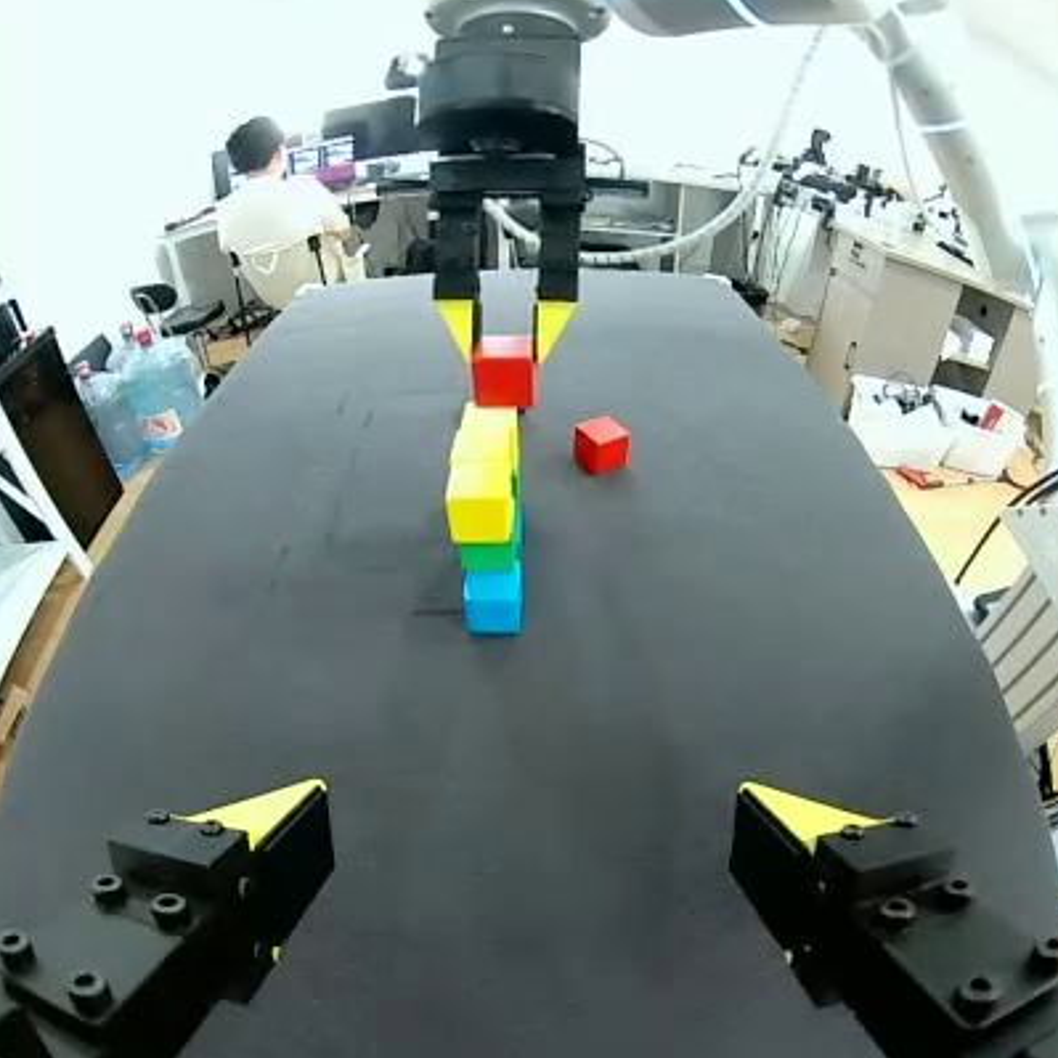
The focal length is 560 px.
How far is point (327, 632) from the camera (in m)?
0.33
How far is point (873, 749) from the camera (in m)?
0.27
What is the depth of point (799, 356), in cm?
219.5
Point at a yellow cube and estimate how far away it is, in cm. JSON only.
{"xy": [478, 489], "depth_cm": 27.6}
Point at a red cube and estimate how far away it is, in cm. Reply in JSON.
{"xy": [507, 375], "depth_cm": 27.4}
